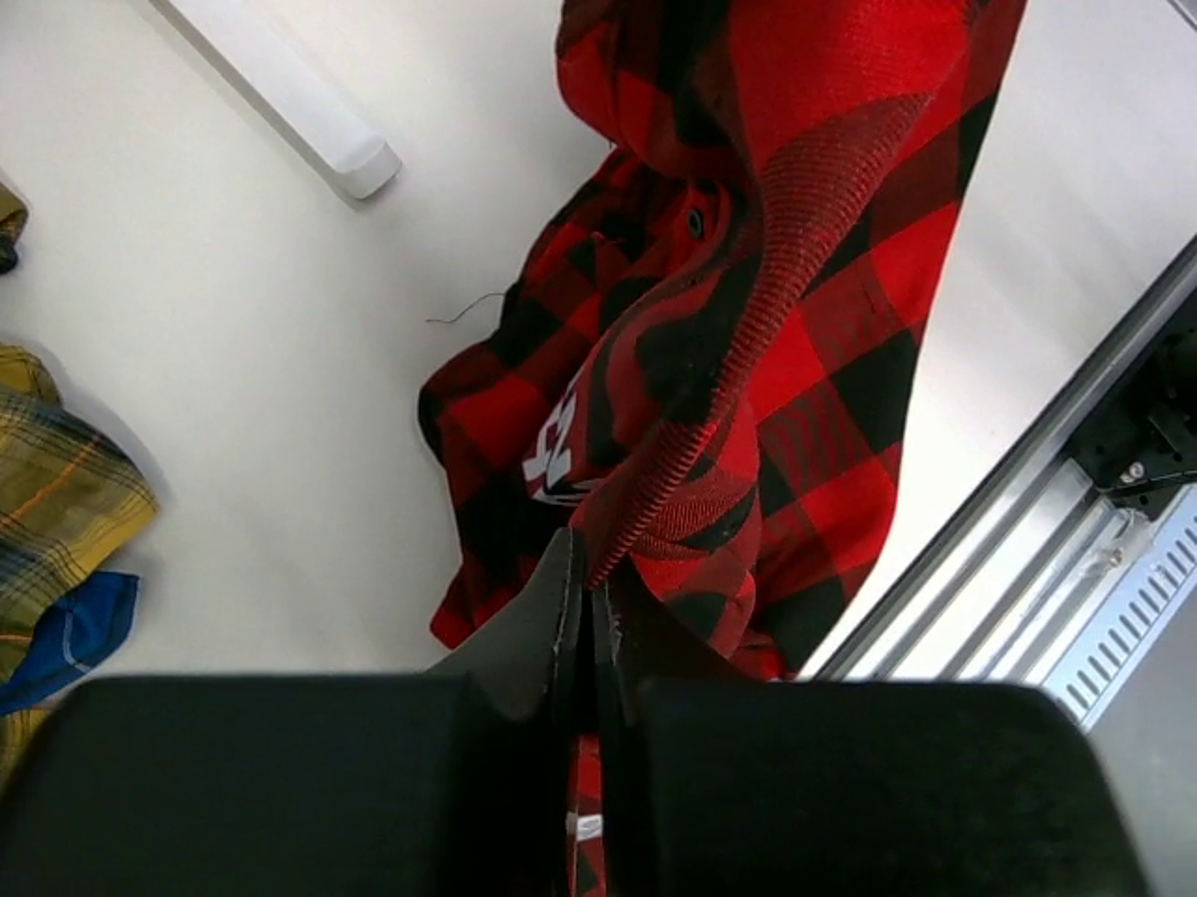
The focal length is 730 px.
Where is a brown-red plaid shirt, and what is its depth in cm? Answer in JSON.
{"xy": [679, 462], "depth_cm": 10.5}
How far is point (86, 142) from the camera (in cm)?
35.8
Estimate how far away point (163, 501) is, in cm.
33.8
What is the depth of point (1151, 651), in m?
0.429
